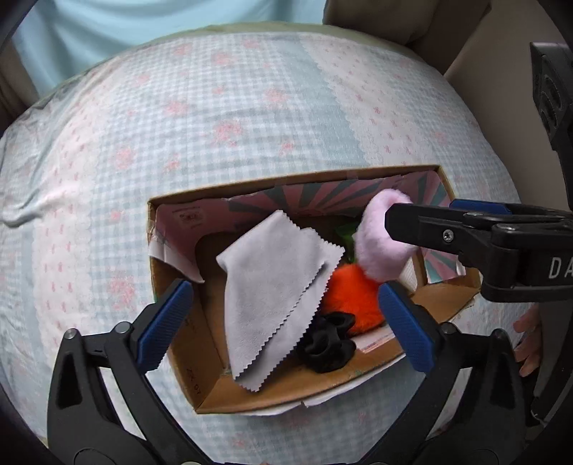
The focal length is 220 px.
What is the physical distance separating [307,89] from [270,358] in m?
0.393

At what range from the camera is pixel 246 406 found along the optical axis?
11.2 centimetres

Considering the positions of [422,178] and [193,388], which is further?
[422,178]

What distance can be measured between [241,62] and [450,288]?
508mm

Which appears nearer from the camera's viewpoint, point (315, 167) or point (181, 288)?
point (181, 288)

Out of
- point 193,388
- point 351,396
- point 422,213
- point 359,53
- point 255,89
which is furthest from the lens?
point 359,53

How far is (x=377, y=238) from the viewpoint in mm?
156

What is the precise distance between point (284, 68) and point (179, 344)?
452 mm

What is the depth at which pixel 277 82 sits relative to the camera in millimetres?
337

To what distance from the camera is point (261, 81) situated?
33.3 cm

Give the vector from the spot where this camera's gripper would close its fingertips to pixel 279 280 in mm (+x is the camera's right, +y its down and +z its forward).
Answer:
(-5, 13, 38)

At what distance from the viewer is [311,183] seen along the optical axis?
18.6cm

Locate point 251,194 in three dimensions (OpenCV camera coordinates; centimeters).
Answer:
(-2.8, -2.0, 17.6)

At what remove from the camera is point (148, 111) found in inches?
11.14

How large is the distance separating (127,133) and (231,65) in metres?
0.228

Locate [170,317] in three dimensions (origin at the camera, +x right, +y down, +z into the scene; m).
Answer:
(-0.050, 0.043, 0.079)

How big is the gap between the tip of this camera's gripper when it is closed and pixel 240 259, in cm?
5.1

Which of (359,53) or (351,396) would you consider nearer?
(351,396)

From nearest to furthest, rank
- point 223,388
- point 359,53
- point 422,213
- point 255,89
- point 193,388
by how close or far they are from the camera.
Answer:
point 422,213
point 193,388
point 223,388
point 255,89
point 359,53

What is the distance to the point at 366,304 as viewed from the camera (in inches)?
7.01

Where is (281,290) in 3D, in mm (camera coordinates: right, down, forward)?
(-4, 55, 167)

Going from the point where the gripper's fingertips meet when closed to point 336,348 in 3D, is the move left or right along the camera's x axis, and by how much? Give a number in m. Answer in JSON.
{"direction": "right", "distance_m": 0.039}

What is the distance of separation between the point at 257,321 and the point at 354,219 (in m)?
0.174

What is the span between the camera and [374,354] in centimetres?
14.8

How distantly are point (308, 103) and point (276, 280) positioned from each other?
0.293 metres

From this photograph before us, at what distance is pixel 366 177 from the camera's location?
0.195 meters

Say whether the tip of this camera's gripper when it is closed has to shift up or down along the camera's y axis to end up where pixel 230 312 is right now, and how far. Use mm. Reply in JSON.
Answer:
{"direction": "down", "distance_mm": 37}
